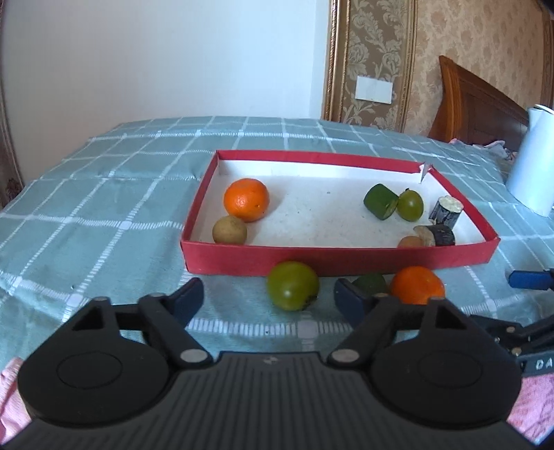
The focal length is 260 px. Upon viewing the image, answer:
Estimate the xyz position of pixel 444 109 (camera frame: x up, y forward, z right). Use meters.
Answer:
(0.507, 0.906, 0.807)

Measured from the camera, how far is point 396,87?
0.838 m

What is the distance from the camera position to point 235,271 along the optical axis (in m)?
0.190

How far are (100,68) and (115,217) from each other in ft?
2.425

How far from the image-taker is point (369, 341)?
66 millimetres

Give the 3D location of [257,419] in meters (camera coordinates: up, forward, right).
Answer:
(-0.040, 0.040, -0.002)

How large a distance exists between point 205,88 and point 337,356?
88.7 centimetres

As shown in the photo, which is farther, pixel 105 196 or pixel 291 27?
pixel 291 27

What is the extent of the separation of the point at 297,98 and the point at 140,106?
0.560 meters

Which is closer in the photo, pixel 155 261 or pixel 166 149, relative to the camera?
pixel 155 261

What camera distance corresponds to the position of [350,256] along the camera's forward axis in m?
0.180

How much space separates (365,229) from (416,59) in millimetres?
1061

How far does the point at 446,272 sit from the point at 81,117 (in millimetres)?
1050

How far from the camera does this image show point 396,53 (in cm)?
75.6

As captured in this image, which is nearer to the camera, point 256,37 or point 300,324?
point 300,324

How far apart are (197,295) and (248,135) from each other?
16.74 inches

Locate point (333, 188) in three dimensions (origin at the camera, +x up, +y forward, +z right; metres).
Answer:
(0.039, 0.318, 0.081)

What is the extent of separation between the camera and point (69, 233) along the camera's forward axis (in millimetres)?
221

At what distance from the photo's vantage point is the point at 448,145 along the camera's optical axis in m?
0.631

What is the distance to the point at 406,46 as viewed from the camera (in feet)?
2.444

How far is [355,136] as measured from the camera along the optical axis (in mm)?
548

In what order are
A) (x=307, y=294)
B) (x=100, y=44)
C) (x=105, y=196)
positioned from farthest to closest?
(x=100, y=44) → (x=105, y=196) → (x=307, y=294)

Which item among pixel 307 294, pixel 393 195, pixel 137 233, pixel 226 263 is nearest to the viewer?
pixel 307 294
